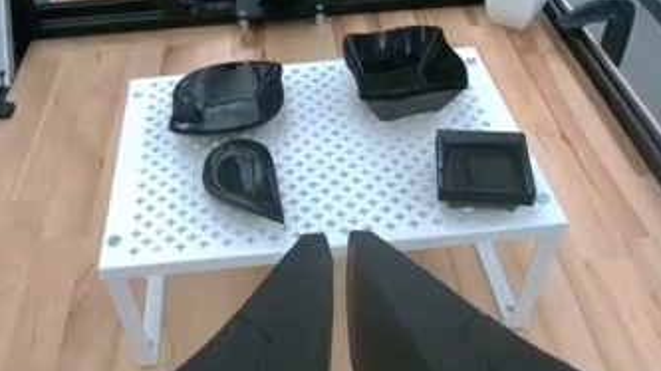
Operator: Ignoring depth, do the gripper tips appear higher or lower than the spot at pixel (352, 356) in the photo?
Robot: higher
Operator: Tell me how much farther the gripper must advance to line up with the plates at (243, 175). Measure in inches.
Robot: 12.7
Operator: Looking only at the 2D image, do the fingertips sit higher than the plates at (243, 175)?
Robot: no
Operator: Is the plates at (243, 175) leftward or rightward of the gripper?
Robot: left
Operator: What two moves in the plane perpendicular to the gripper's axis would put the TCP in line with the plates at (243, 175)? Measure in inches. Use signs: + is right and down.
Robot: [-1.5, 4.8]
